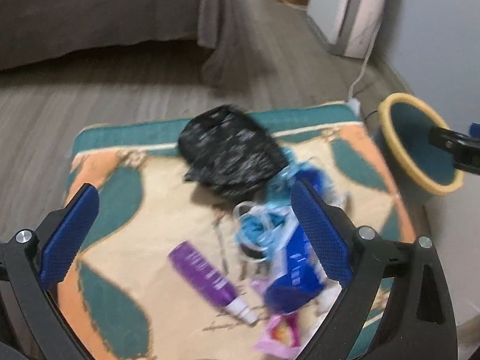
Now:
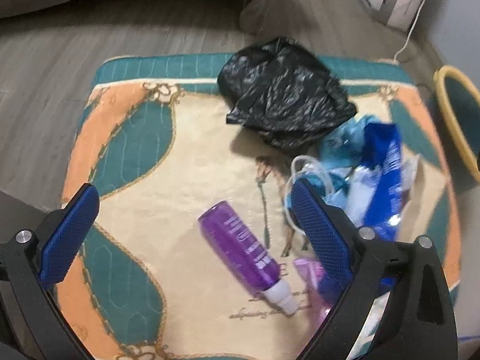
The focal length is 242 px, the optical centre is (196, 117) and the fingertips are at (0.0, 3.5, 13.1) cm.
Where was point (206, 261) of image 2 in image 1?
[179, 287]
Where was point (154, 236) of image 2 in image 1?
[136, 272]
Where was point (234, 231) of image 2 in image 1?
[195, 262]
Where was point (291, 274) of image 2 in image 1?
[249, 293]
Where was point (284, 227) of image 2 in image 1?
[239, 257]
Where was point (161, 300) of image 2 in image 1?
[147, 320]
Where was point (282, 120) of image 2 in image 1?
[229, 175]
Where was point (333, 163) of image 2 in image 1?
[276, 203]
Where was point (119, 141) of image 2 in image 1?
[102, 199]
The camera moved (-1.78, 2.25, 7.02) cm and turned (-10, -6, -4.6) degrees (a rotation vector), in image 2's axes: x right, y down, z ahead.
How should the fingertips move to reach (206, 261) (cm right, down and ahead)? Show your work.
Match in image 1: (179, 287)
Lens distortion: too large to triangulate
Depth by eye ≈ 19.3 cm
Right of the camera ≈ 0.9 cm
Down from the camera ≈ 13.2 cm
Offset = (right, down, depth) - fingertips = (0.9, 13.2, 19.3) - (0.0, 3.5, 13.1) = (0.9, 9.7, 6.2) cm
Would closing now pinch that exact spot? no
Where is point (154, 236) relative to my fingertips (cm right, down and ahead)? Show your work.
Match in image 1: (136, 272)
Lens distortion: too large to triangulate
Depth by eye ≈ 20.7 cm
Right of the camera ≈ -4.0 cm
Down from the camera ≈ 11.3 cm
Offset = (right, down, depth) - fingertips = (-4.0, 11.3, 20.7) - (0.0, 3.5, 13.1) = (-4.0, 7.8, 7.6) cm
Would closing now pinch that exact spot? no
